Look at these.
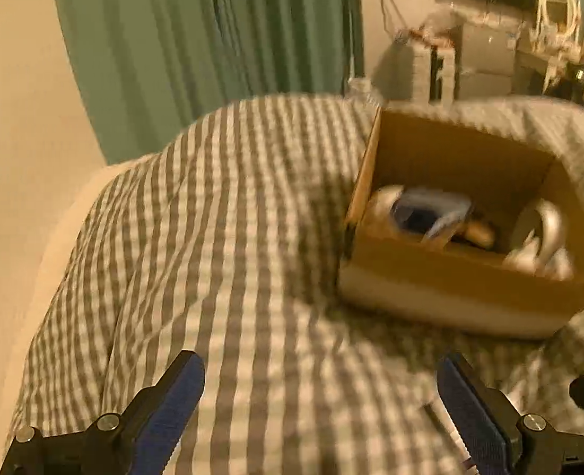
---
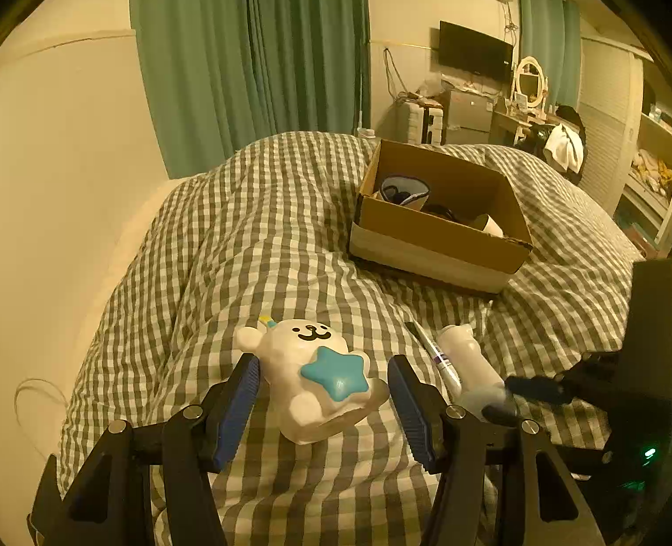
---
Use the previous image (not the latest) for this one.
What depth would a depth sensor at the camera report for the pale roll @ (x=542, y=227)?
24.2cm
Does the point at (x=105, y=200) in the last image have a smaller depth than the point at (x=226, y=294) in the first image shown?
no
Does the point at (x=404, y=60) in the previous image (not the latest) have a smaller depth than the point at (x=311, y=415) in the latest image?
no
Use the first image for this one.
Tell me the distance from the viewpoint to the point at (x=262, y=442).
13.8cm
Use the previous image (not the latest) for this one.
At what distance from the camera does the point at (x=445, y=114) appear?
43.3cm
